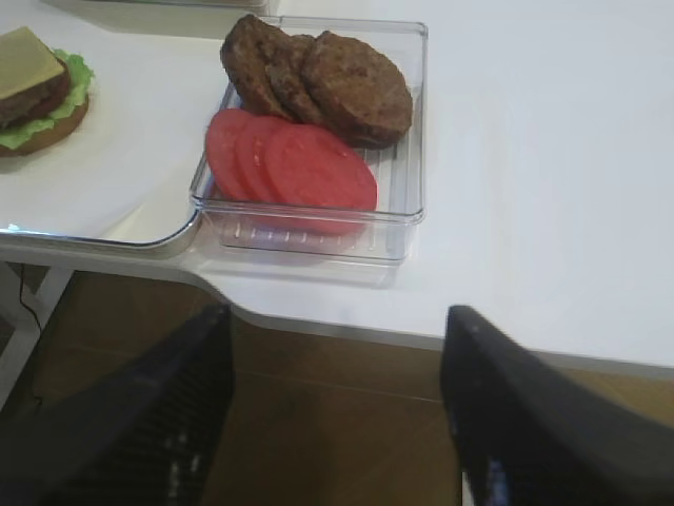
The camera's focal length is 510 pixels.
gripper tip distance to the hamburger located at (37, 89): 13.3 in
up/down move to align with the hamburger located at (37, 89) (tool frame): up 1.2 in
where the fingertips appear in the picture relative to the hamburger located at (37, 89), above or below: below
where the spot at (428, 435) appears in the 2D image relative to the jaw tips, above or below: below
